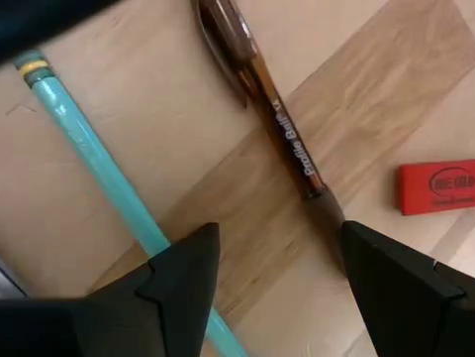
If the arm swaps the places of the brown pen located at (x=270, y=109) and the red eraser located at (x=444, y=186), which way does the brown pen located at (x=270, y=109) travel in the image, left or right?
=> right
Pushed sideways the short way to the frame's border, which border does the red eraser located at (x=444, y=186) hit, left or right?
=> right
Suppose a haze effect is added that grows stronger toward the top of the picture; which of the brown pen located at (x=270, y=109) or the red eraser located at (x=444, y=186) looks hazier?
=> the brown pen
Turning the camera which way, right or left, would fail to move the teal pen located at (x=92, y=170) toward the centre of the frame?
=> right
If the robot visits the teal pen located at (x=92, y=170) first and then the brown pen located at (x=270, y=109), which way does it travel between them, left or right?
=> right
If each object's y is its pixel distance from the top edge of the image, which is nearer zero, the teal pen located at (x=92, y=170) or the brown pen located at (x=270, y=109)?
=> the brown pen
